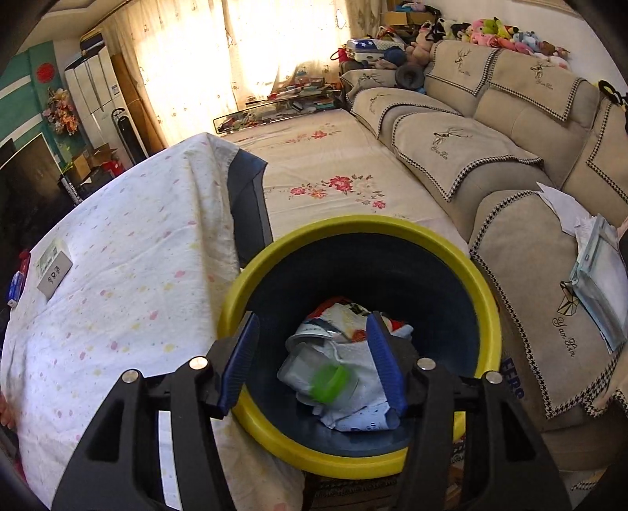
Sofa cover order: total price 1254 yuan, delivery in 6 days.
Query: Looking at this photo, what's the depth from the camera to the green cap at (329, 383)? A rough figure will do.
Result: Roughly 234mm.
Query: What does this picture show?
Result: A gripper with blue pads is held over a bin containing some rubbish, in a living room with a beige sofa, stuffed toys and cloth-covered surfaces.
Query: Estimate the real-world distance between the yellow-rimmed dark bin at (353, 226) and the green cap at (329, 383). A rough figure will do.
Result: Roughly 169mm.
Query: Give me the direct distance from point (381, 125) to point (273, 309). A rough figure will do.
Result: Roughly 1345mm.
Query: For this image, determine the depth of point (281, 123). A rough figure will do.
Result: Roughly 1915mm.
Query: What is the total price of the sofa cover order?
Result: 1254 yuan
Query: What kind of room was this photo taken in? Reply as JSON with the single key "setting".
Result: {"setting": "living room"}
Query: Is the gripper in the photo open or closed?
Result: The gripper is open, with a gap between its two blue-padded fingers.
